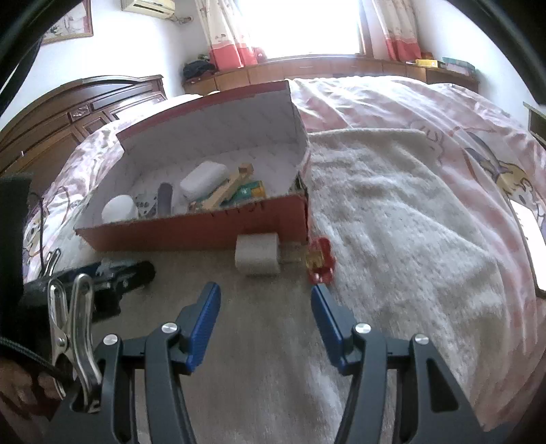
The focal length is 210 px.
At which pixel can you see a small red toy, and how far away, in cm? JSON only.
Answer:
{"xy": [321, 260], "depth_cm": 13.5}

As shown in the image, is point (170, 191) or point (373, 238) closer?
point (373, 238)

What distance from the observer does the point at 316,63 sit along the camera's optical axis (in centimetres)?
160.9

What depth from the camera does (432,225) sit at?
5.38 inches

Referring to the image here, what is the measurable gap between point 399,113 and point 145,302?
43.5 cm

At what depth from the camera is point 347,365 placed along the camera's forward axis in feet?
0.198

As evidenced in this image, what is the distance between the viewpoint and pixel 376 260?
136 mm

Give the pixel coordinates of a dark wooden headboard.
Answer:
(68, 113)

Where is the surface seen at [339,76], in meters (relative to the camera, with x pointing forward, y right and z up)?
(1.663, 0.809, 1.678)

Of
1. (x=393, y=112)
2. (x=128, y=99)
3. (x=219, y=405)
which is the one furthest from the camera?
(x=128, y=99)

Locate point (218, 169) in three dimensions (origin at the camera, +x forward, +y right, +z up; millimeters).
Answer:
(217, -49, 70)

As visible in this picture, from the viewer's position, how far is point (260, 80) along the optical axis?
182.6 centimetres

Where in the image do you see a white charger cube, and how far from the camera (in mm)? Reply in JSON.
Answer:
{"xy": [258, 254], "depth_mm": 136}

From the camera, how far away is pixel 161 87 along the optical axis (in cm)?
146.8

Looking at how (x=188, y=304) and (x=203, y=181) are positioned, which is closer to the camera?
(x=188, y=304)

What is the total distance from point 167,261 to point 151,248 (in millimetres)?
23

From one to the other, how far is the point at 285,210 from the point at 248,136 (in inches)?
6.74

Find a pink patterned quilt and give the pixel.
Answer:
(444, 113)

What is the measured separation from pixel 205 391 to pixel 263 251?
0.106m

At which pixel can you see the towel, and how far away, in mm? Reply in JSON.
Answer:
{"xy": [392, 222], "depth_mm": 151}

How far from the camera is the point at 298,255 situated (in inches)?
6.17

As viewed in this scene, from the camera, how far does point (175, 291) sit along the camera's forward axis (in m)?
0.159
